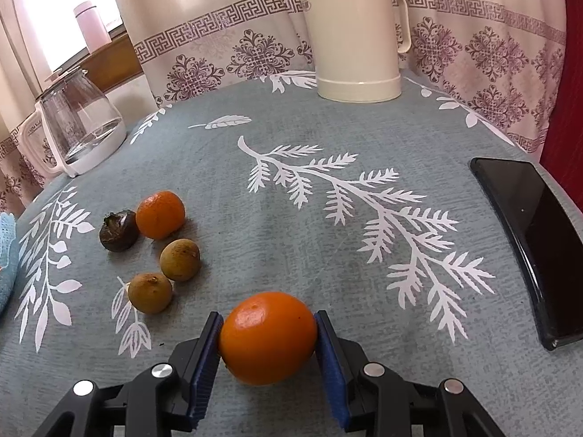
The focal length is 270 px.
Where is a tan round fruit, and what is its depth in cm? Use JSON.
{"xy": [180, 259], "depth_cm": 16.4}
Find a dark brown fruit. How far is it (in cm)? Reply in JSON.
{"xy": [118, 233], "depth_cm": 20.4}
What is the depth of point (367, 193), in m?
0.187
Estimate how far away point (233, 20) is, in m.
0.412
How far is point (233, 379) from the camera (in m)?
0.123
